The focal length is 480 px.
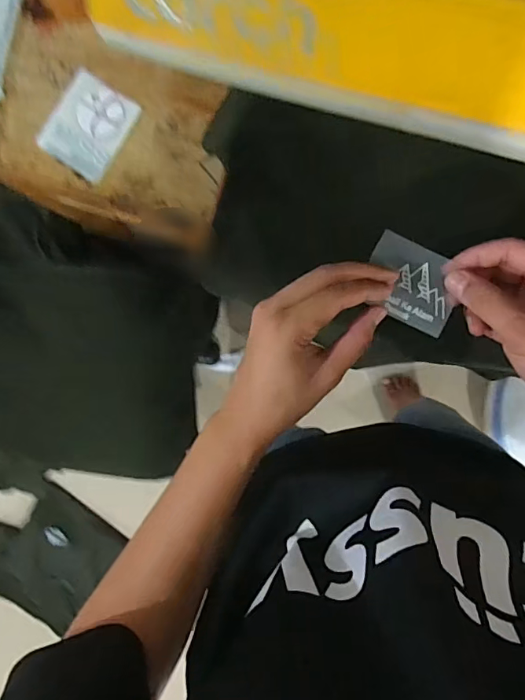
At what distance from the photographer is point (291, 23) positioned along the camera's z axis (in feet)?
0.513

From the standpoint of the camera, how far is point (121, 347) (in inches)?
42.08

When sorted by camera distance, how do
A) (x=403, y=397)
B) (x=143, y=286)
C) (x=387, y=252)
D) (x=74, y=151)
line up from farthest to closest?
(x=403, y=397), (x=143, y=286), (x=74, y=151), (x=387, y=252)

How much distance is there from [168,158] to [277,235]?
9.02 inches

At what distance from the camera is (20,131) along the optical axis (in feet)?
1.849

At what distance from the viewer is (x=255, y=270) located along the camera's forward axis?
1.354 feet

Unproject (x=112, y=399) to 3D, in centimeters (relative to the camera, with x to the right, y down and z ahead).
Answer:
(-33.9, 11.1, 107.7)

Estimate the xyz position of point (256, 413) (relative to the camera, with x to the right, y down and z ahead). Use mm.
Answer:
(-4, 41, 310)

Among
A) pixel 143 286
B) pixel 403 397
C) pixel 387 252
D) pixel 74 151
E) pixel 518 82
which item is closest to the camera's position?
pixel 518 82

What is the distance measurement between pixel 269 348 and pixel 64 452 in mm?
886

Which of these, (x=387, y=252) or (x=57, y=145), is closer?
(x=387, y=252)

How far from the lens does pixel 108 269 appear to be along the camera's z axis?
988mm

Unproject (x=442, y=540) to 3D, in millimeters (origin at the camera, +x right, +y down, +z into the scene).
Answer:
(100, 106, 264)

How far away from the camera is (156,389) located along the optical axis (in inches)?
43.60

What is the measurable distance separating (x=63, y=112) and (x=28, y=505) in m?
1.166

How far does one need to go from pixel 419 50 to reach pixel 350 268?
15.5 cm

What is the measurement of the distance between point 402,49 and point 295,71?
0.119 feet

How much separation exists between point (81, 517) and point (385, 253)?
4.463 ft

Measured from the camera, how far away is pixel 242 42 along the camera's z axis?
0.166m

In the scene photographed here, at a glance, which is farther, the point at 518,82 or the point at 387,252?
the point at 387,252

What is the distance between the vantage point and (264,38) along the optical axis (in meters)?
0.162

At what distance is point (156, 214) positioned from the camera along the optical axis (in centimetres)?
55.8

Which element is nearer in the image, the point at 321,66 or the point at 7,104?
the point at 321,66
